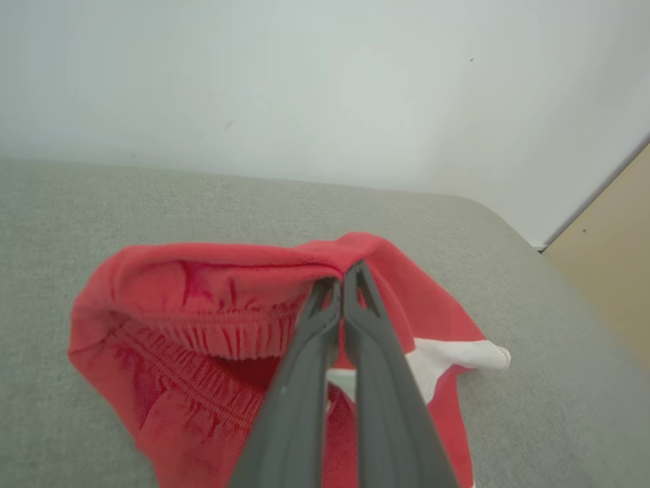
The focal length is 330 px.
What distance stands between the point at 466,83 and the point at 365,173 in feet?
0.824

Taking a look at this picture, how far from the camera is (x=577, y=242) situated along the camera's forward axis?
1066mm

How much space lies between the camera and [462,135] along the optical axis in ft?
2.295

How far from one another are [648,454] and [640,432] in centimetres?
2.3

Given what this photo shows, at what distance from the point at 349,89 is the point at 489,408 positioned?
489 mm

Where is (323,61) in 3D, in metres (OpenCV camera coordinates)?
(-0.002, -0.272, 0.497)

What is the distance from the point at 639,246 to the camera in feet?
2.841

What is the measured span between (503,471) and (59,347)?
0.311 m

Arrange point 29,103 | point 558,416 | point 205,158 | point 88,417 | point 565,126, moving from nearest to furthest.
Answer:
point 88,417
point 558,416
point 29,103
point 205,158
point 565,126

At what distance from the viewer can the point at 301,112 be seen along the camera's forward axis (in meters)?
0.537

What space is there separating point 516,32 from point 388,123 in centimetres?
27.8

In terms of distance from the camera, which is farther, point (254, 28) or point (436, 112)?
point (436, 112)

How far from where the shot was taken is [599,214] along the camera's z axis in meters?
0.991

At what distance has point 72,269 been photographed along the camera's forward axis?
22.2 cm

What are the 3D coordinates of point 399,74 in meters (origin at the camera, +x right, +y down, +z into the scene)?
(0.127, -0.286, 0.558)

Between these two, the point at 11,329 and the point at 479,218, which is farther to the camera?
the point at 479,218

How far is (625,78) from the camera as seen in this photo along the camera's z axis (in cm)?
76.4

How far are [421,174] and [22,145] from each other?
679mm

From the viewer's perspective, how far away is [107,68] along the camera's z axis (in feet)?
1.324

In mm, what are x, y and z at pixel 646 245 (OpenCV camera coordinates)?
(897, 3, 844)

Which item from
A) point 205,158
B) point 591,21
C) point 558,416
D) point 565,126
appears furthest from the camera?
point 565,126

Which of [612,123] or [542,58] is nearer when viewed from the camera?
[542,58]

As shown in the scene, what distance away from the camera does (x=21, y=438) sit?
147 millimetres
